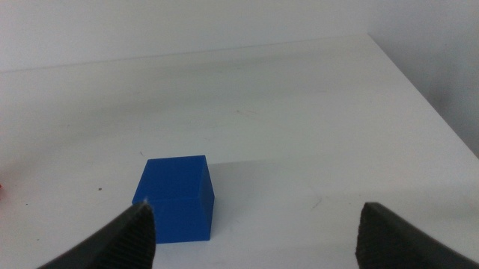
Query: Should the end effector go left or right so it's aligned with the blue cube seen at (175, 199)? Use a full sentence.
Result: The lateral correction needed for the blue cube seen at (175, 199) is to the left.
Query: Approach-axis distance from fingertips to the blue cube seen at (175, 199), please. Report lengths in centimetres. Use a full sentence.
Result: Looking down the gripper's axis, the fingertips are behind the blue cube seen at (175, 199) by 11.6 centimetres.
